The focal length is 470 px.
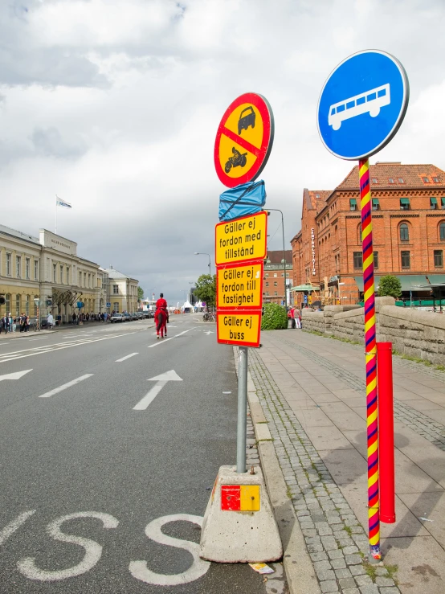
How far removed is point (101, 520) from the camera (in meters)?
3.44

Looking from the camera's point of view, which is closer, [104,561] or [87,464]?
[104,561]

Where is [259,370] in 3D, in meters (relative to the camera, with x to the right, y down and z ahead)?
(0.85, 1.67, 10.73)

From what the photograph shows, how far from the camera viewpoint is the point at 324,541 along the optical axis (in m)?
2.96

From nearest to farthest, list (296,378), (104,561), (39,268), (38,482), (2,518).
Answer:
(104,561), (2,518), (38,482), (296,378), (39,268)

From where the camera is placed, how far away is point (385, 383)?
104 inches

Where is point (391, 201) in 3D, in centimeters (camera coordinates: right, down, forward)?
(1936, -1095, 5425)

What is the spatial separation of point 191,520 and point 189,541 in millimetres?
293

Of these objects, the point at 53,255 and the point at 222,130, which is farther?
the point at 53,255

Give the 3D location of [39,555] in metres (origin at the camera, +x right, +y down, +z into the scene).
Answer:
(-1.15, 1.62, 2.97)

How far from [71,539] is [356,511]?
77.4 inches

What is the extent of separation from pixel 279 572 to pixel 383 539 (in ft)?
2.26

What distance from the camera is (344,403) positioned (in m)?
6.82

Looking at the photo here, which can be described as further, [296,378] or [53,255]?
[53,255]

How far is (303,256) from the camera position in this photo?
78.2 meters

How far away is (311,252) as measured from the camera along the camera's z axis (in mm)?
69938

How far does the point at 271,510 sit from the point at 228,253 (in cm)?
173

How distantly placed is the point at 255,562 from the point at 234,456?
79.3 inches

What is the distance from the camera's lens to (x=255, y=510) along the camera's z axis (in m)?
2.97

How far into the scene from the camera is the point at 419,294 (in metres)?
51.2

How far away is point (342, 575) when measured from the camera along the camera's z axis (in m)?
2.59

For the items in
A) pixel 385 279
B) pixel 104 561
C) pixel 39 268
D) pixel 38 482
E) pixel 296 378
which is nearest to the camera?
pixel 104 561

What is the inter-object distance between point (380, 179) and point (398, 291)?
16.3 m
